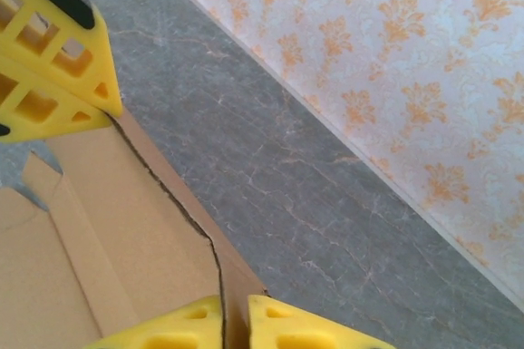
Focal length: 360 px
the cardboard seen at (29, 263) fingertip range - 326 mm.
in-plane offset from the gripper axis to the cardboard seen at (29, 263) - Left 204 mm; down 152 mm.
